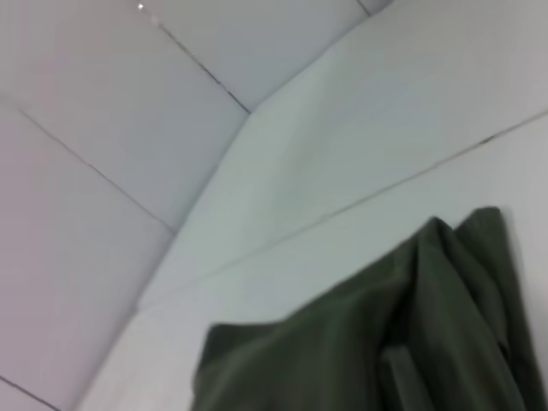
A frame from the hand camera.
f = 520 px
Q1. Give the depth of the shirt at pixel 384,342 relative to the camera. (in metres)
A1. about 0.35 metres

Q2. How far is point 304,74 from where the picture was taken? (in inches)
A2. about 45 inches

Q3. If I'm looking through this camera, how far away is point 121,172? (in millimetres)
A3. about 1043 millimetres

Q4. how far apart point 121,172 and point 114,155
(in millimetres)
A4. about 37 millimetres

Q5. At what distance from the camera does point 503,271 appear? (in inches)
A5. about 13 inches

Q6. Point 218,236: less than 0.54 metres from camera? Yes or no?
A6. no

